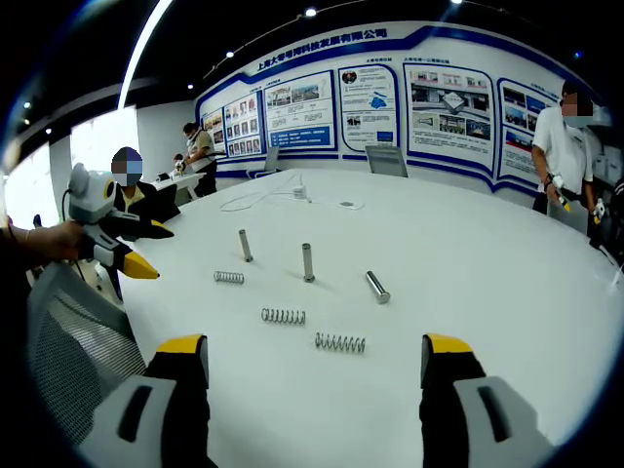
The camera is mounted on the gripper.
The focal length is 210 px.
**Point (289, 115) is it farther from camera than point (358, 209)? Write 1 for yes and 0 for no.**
1

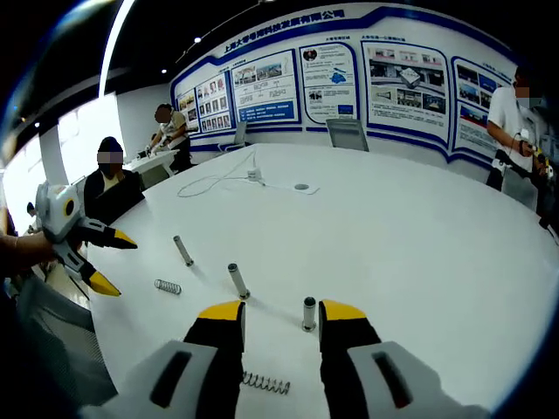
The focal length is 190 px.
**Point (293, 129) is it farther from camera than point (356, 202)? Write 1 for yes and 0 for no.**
1

